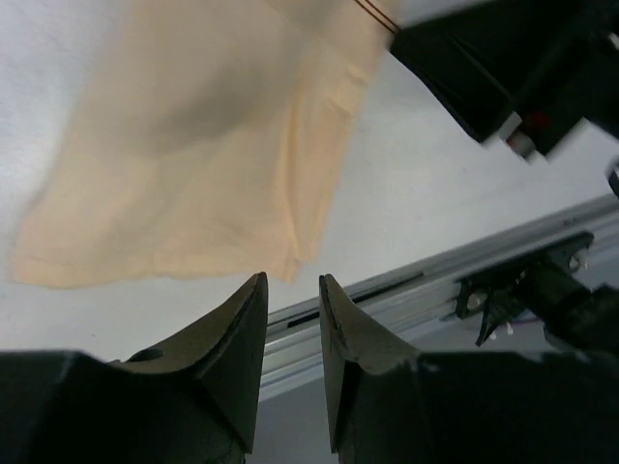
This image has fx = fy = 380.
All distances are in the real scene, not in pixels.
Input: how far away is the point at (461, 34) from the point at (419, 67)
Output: 1.0 inches
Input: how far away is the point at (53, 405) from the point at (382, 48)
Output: 10.6 inches
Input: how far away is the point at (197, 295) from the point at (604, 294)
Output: 15.6 inches
